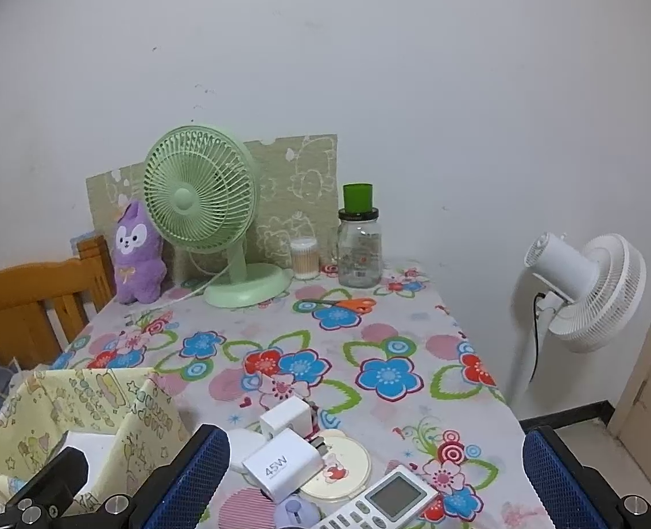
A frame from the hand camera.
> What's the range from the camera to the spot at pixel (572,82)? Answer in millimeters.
623 mm.
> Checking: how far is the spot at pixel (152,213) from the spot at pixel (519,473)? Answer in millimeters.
639 mm.
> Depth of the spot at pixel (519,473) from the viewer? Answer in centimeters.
24.4 cm.
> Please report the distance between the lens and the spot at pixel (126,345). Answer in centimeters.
52.7 cm.
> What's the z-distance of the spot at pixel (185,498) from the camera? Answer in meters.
0.073 m.
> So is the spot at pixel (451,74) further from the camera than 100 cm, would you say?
No.
